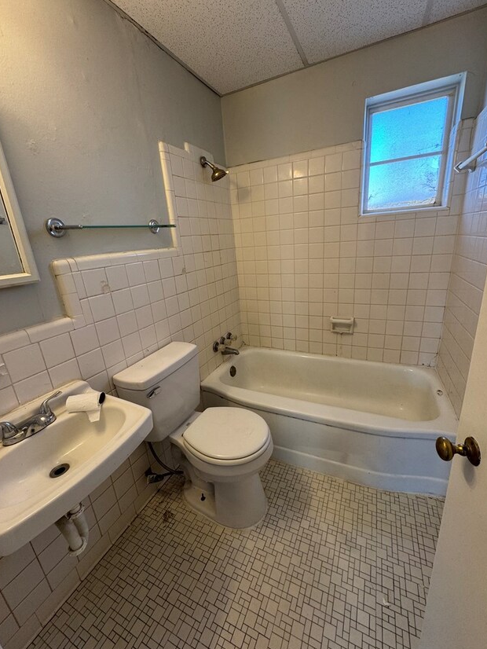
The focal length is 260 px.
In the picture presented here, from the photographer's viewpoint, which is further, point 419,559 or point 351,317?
point 351,317

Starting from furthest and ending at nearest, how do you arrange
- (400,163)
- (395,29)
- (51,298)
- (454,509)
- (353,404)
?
(353,404) → (400,163) → (395,29) → (51,298) → (454,509)

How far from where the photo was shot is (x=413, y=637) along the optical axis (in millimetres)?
915

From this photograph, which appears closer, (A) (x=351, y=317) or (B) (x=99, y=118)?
(B) (x=99, y=118)

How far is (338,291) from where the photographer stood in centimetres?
191

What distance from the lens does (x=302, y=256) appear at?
1.95 metres

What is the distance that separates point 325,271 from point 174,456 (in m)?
1.57

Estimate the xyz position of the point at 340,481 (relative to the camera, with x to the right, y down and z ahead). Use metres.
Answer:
(0.55, 0.89, 1.51)

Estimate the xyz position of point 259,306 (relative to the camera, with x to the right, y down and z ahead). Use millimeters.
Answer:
(137, -152, 2235)

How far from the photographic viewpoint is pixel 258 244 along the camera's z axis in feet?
6.79

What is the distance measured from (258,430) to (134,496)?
764 millimetres

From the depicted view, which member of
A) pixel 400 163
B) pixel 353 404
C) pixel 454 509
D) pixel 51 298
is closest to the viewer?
pixel 454 509

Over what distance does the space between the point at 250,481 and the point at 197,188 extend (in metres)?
1.67

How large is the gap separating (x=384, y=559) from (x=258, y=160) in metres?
2.34

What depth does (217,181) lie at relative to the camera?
1853 millimetres

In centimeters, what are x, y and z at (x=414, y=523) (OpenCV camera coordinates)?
(81, 94, 126)

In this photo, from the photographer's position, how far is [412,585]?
105 centimetres

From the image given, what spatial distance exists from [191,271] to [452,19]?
1.83 m

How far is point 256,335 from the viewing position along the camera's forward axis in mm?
2341

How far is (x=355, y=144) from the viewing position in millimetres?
1596

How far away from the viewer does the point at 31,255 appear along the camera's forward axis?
0.90 m

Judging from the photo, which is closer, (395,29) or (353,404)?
(395,29)

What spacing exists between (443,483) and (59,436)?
1761 mm
